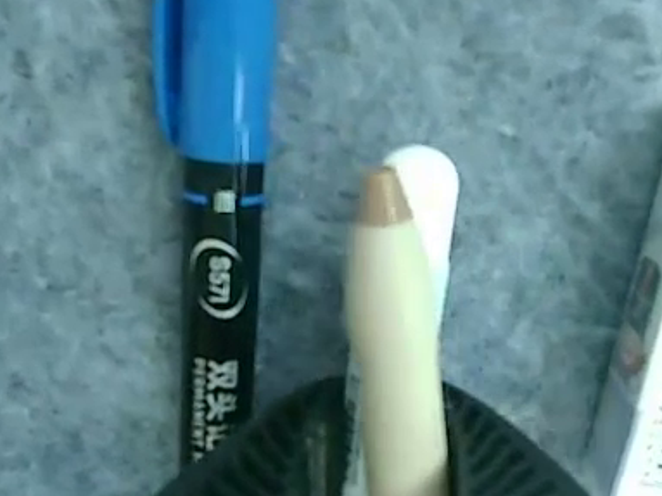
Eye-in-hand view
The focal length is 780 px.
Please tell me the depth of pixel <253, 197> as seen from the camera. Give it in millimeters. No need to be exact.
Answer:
about 106mm
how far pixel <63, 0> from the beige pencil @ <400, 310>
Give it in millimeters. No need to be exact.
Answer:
about 63mm
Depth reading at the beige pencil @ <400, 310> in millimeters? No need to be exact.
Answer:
about 95mm
